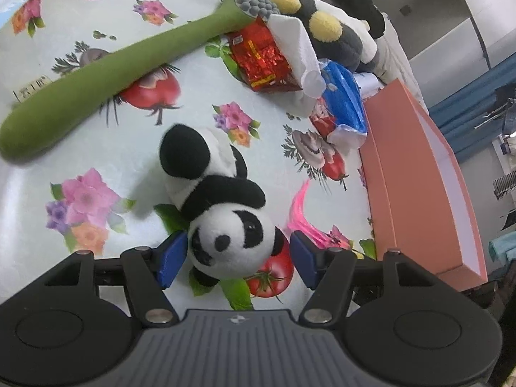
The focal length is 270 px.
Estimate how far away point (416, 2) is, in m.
1.559
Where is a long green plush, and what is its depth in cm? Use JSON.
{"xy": [111, 81], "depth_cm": 18.4}
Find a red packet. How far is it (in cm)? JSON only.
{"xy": [261, 56], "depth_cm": 30.7}
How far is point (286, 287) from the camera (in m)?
0.220
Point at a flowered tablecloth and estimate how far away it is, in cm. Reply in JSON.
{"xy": [60, 149], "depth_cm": 15.9}
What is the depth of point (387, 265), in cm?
7.9
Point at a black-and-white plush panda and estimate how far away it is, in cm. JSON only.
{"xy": [218, 210], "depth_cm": 14.0}
